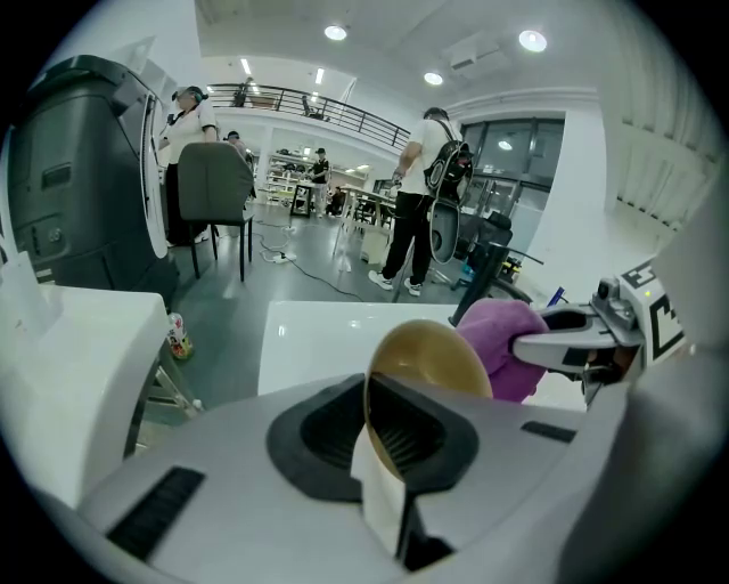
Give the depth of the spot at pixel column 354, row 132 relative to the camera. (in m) Looks like 3.661 m.
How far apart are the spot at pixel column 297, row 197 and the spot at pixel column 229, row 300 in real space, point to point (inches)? Close to 132.3 in.
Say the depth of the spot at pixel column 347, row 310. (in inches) Depth: 10.2 in.
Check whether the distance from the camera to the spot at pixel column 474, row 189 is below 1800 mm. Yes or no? no
